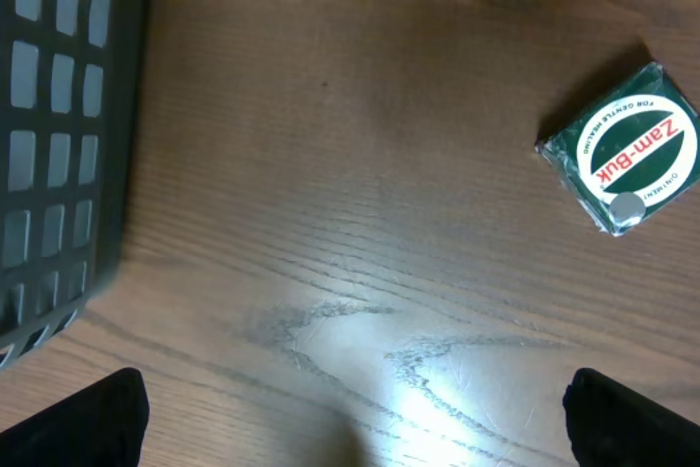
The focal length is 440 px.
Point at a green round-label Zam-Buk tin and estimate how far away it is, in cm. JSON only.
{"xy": [637, 149], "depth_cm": 21.4}
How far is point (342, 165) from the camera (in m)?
0.27
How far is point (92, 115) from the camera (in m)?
0.23
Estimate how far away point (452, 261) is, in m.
0.26
